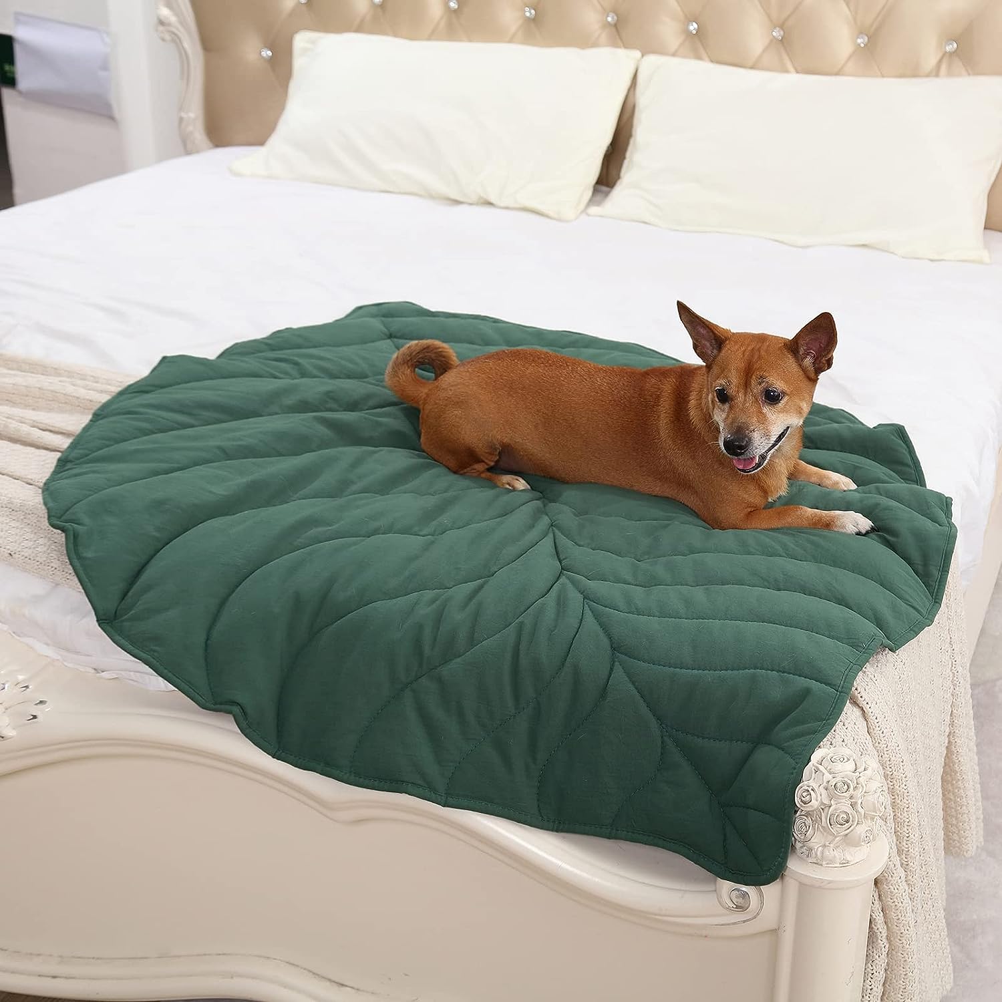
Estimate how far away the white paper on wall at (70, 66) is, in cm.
331.6
